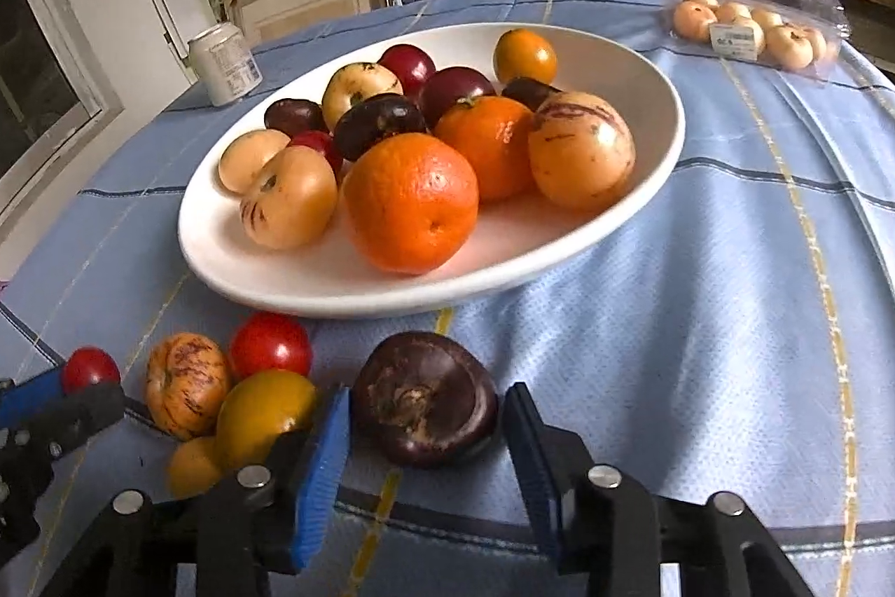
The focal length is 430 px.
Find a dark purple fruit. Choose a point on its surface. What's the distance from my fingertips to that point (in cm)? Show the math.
Where the fingertips would meet: at (429, 407), depth ≈ 12.9 cm
Dark purple fruit: at (426, 399), depth ≈ 10.5 cm
Forward = object depth - fingertip depth = 10.5 - 12.9 = -2.4 cm
Right of the fingertips ≈ -0.1 cm
Down from the fingertips ≈ -0.9 cm
Distance = √(forward² + right² + down²) = √((-2.4)² + (-0.1)² + (-0.9)²) = 2.6 cm
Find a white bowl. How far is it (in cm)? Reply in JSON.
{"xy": [664, 136], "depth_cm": 14.1}
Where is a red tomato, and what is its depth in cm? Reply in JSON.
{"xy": [91, 367], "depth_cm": 13.3}
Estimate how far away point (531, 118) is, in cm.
14.4
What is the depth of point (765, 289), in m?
0.124
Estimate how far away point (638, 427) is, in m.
0.110
